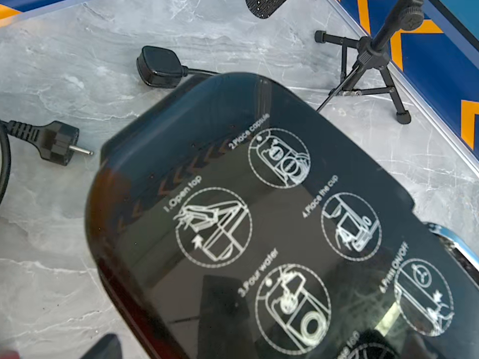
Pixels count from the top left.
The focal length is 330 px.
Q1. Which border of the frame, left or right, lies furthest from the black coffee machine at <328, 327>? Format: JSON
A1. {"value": "left"}

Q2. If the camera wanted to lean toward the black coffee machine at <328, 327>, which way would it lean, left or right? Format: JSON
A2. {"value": "right"}

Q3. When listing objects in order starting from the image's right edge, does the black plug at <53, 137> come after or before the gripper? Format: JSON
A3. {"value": "after"}

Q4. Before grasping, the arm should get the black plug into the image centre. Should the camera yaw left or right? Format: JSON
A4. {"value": "left"}

